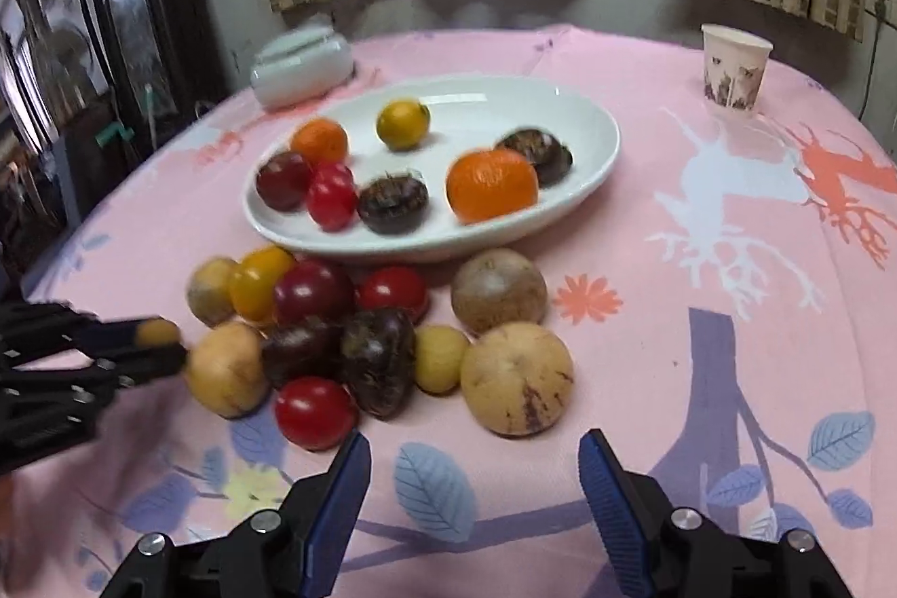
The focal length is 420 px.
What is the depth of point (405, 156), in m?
0.286
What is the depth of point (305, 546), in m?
0.071
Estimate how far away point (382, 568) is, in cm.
12.9
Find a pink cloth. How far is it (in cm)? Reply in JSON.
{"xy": [762, 261], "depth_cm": 19.3}
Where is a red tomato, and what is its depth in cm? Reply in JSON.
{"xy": [314, 411], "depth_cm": 14.8}
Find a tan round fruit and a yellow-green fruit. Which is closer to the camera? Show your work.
Tan round fruit: pixel (518, 371), depth ≈ 13.9 cm
Yellow-green fruit: pixel (442, 347), depth ≈ 16.2 cm
Depths: 13.9 < 16.2
Closer to the camera: tan round fruit
